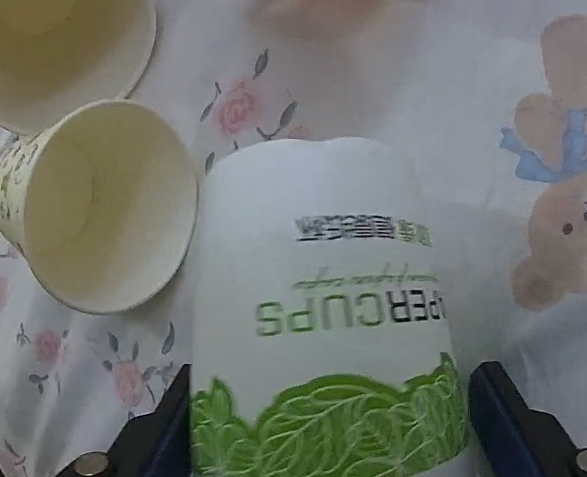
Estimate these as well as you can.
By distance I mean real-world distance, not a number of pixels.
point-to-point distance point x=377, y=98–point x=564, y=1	6.3 cm
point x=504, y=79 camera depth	10.9 cm
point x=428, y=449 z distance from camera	7.6 cm
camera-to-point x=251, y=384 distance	8.0 cm
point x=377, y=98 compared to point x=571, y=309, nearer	Point x=571, y=309
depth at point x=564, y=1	9.8 cm
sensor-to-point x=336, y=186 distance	9.3 cm
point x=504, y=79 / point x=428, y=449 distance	9.3 cm
